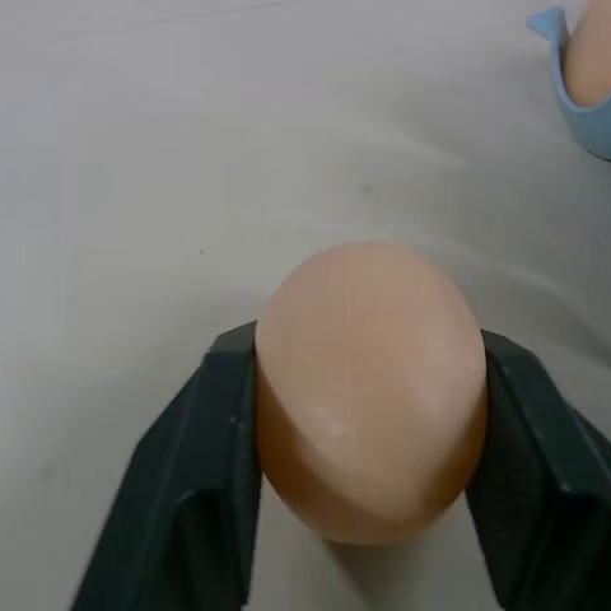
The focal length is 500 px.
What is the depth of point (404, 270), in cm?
8.1
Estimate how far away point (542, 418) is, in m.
0.065
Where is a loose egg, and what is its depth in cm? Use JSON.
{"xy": [371, 388], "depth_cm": 6.9}
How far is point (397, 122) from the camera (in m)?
0.167
